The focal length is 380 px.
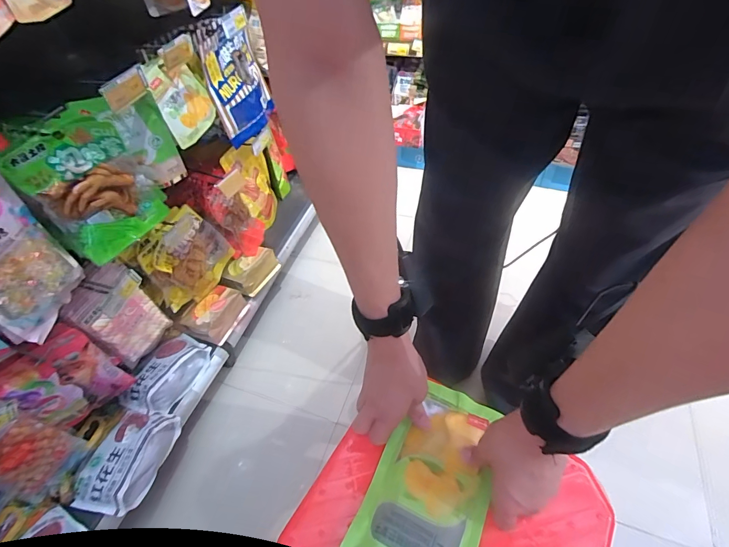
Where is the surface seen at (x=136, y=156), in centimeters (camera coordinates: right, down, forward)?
(-43.9, -22.6, 72.5)

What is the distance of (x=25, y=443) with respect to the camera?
65.2cm

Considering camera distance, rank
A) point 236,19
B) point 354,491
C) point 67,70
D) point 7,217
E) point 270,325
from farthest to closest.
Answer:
point 270,325 → point 236,19 → point 67,70 → point 7,217 → point 354,491

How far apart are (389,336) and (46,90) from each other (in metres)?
0.89

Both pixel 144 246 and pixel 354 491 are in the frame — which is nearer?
pixel 354 491

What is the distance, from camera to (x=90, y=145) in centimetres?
64.4

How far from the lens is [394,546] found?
36.2 cm

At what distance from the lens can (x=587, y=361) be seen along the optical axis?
254mm

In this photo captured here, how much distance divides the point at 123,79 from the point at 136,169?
156 millimetres

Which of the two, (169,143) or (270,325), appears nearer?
(169,143)

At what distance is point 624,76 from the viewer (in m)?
0.32

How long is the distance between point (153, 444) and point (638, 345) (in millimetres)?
893

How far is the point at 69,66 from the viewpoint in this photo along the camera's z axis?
30.59 inches

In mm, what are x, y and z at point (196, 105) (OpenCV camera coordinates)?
(-381, -379, 853)

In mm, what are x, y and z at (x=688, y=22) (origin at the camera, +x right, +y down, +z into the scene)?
(240, -186, 279)

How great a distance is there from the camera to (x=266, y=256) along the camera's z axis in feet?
3.62

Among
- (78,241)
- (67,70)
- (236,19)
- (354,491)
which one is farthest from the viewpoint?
(236,19)

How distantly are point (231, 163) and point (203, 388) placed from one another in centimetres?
62.4

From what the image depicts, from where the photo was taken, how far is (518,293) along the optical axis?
3.507 feet

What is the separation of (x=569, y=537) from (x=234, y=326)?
2.844 feet

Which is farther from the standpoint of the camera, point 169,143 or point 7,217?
point 169,143

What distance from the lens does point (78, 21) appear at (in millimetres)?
782

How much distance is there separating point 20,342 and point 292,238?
746mm
